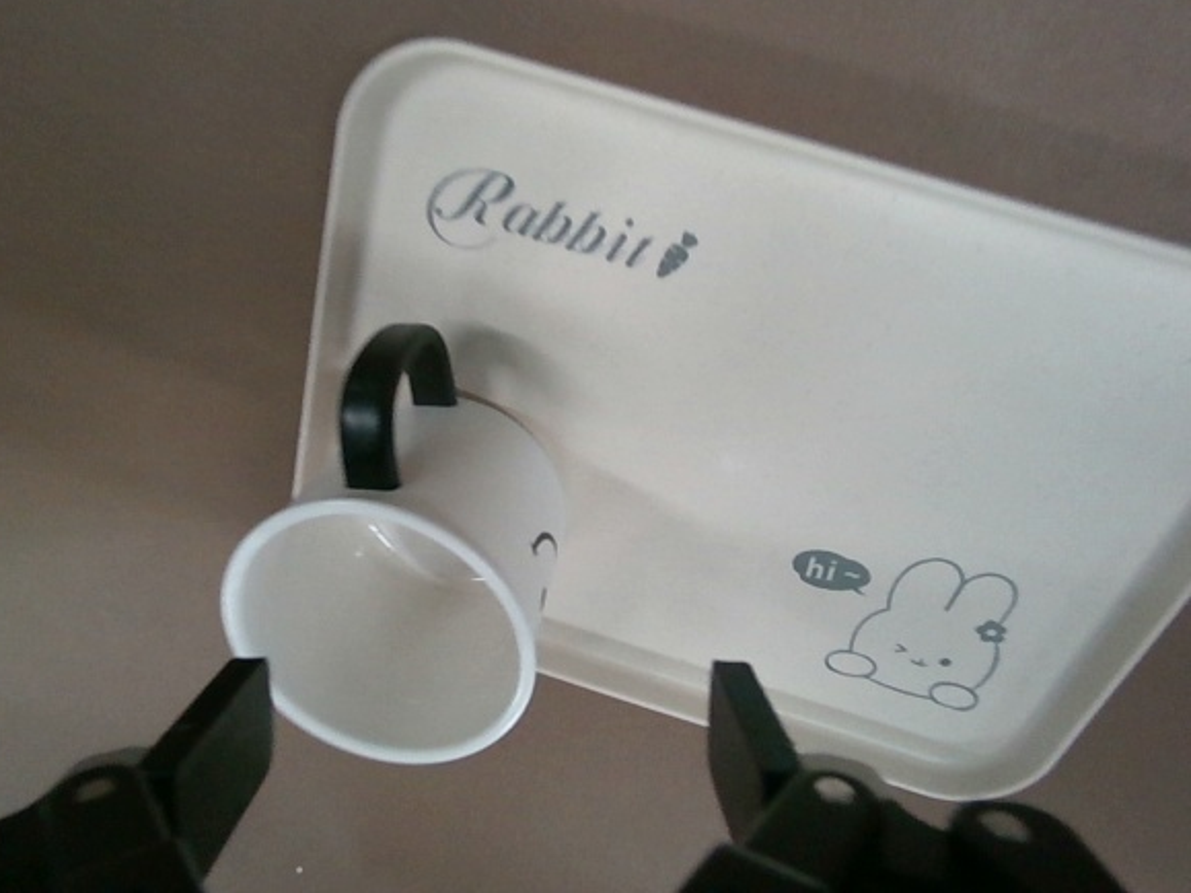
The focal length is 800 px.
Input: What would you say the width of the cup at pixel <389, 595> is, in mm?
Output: 76 millimetres wide.
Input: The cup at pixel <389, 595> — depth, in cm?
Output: Maybe 30.0 centimetres.
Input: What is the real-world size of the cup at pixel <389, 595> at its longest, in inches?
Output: It measures roughly 4.8 inches.
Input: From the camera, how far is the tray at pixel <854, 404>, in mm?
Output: Somewhere near 264 millimetres.
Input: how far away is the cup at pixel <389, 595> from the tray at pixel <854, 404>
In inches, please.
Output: Estimated: 7.1 inches.
